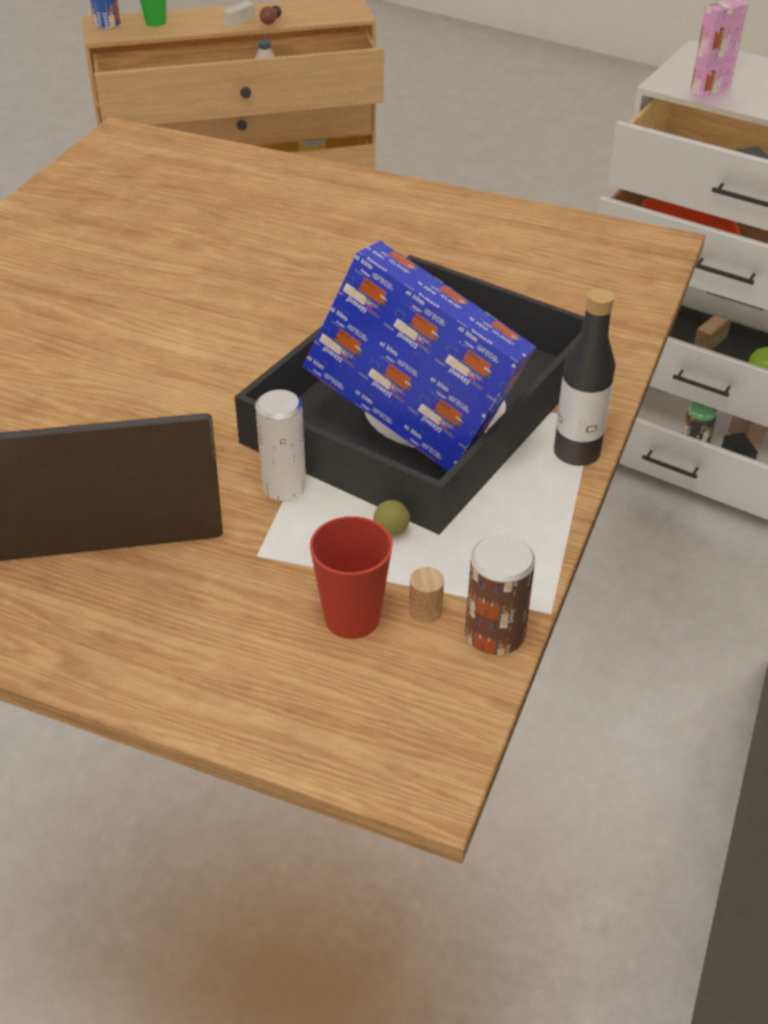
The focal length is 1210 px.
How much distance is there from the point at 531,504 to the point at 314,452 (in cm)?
26.9

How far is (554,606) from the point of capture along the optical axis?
1336 mm

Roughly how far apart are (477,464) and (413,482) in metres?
0.09

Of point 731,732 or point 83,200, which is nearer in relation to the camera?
point 83,200

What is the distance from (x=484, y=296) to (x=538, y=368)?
13.0 cm

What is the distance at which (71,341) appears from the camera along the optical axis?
5.564ft

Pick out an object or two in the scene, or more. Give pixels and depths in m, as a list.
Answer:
- box (416,354): 1.402 m
- cylinder (426,594): 1.285 m

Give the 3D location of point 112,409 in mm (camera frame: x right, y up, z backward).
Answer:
(-357, 135, -1585)

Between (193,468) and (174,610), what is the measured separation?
160 millimetres

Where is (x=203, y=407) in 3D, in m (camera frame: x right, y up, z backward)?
(-0.238, 0.138, -1.589)

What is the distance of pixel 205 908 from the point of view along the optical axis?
2063 mm

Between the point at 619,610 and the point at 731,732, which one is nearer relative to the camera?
the point at 731,732

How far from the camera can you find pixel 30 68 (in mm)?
4561

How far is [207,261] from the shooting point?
1.85 metres

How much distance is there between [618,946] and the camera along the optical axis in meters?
2.02

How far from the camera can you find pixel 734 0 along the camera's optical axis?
248.5 centimetres

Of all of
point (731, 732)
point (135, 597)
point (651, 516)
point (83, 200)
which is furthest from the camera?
point (651, 516)

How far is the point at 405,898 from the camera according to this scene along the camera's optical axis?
207.9 centimetres
